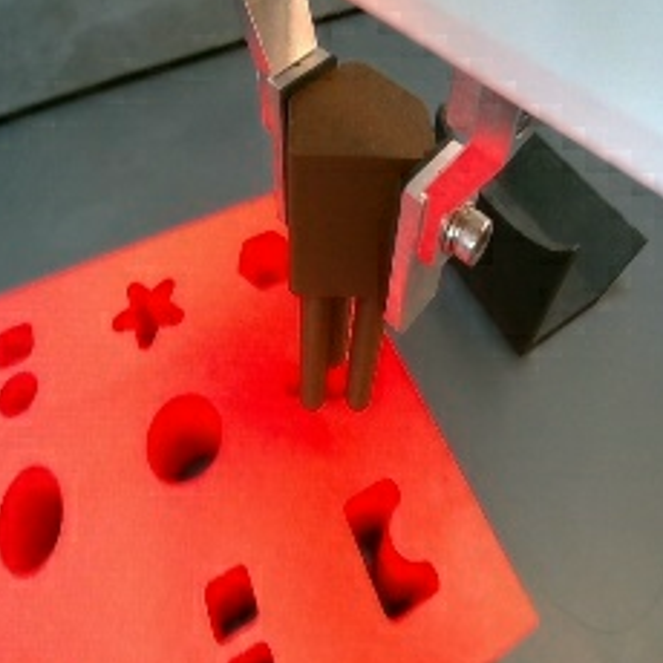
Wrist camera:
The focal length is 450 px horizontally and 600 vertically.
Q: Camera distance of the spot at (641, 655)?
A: 222 mm.
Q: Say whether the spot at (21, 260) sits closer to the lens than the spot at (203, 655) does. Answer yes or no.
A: No.
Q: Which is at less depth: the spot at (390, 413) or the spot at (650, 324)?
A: The spot at (390, 413).
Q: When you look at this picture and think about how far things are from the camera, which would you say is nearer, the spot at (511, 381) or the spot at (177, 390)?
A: The spot at (177, 390).
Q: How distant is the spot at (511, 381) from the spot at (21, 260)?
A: 351 mm.
